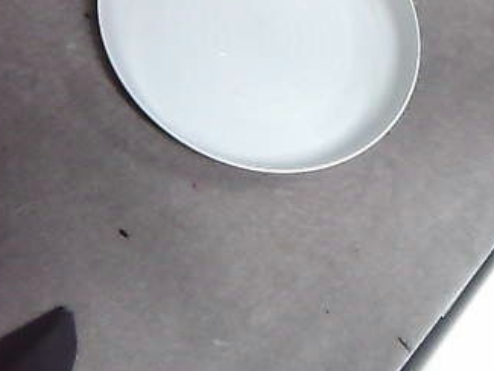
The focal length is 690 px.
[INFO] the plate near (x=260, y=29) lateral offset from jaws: Left 4 centimeters
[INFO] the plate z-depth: 41 centimeters
